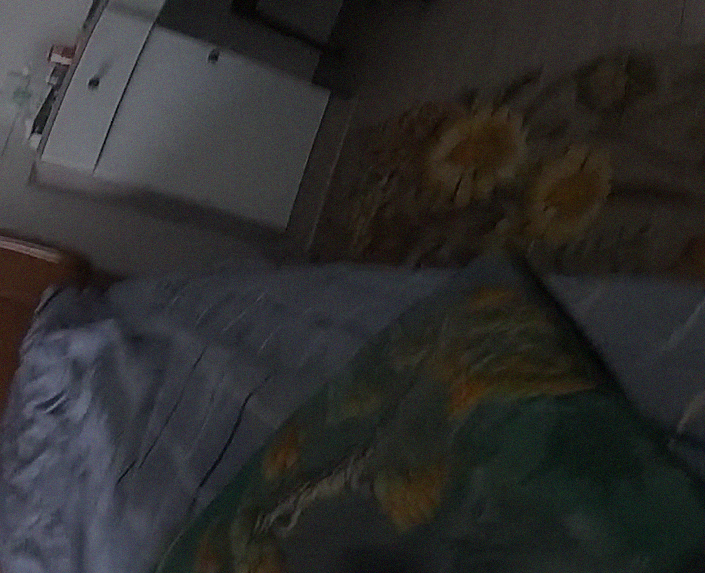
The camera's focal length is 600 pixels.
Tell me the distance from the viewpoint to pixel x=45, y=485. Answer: ~117.1 centimeters.
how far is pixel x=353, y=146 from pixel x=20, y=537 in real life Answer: ~126.0 centimeters.
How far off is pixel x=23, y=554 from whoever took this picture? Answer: ~118.3 centimeters.
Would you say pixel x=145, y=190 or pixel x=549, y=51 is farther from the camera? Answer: Pixel x=145, y=190.
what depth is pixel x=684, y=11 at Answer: ~72.3 centimeters.
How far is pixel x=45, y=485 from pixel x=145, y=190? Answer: ~72.4 centimeters.
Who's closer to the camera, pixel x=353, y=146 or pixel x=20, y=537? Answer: Pixel x=20, y=537.
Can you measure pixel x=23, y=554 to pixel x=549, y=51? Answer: ~153.6 centimeters.
